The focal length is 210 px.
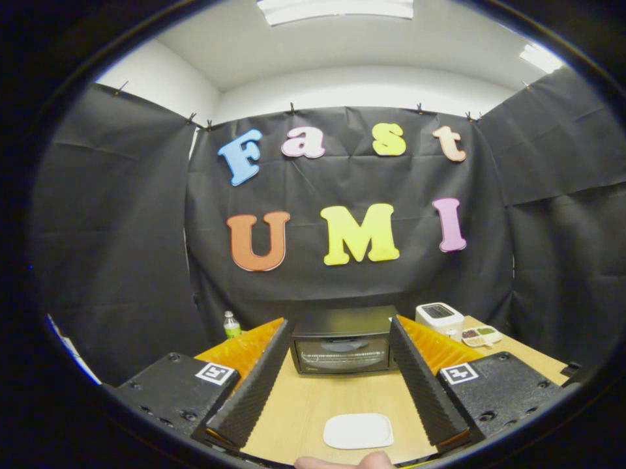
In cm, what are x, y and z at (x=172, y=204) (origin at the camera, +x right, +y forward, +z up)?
(-71.6, 86.6, 17.0)

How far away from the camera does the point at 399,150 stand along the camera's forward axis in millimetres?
980

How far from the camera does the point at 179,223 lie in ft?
2.958

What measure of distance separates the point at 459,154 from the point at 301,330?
1.299m

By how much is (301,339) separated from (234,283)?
1.836ft

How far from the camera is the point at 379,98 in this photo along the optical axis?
1.249 m

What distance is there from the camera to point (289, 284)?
3.007 feet

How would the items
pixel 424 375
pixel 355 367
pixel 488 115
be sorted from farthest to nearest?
pixel 488 115 > pixel 355 367 > pixel 424 375

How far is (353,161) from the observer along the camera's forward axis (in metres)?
0.991

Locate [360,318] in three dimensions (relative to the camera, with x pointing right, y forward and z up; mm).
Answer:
(139, 591, -302)

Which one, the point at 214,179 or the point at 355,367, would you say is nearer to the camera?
the point at 355,367

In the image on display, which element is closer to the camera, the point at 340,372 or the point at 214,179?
the point at 340,372

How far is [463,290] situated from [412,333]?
1041 millimetres

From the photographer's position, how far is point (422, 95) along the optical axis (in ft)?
3.862

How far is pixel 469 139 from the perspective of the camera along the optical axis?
0.918 metres

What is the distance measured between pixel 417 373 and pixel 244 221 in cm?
99.8

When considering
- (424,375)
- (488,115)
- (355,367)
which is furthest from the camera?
(488,115)

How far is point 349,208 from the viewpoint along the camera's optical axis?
97.3cm

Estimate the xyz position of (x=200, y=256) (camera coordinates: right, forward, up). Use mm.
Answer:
(-568, 934, -120)

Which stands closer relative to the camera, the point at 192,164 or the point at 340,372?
the point at 340,372

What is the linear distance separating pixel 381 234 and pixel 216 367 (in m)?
0.942

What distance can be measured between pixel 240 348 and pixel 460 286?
43.57 inches

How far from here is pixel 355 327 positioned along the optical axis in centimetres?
52.5
